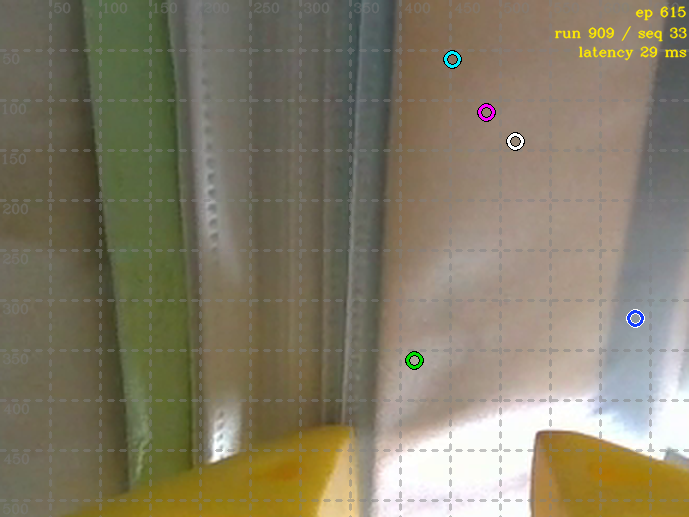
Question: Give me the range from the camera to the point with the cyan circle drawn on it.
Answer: About 0.082 m

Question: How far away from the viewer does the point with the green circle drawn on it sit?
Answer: About 0.096 m

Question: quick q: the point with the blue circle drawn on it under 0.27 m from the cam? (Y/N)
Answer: Y

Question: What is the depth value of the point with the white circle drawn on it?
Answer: About 0.091 m

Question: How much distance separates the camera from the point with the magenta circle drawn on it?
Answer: About 0.087 m

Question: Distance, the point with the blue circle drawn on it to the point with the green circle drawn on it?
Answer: About 0.040 m

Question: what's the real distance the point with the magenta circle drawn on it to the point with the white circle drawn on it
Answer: About 0.006 m

